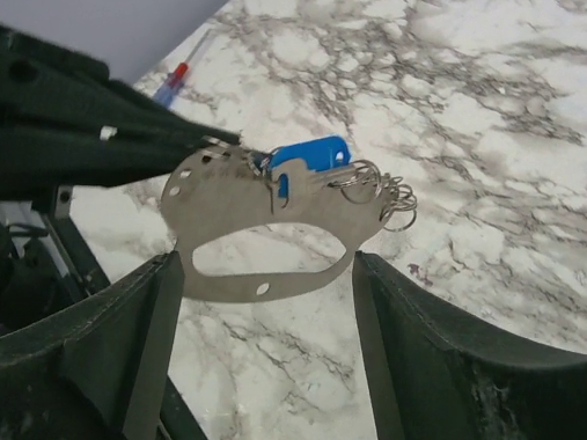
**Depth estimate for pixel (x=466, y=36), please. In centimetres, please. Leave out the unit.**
47.4

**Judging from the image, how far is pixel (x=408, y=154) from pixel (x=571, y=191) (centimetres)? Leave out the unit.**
13.6

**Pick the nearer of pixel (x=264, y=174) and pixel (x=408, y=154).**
pixel (x=264, y=174)

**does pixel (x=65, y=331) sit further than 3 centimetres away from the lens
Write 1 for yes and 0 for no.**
1

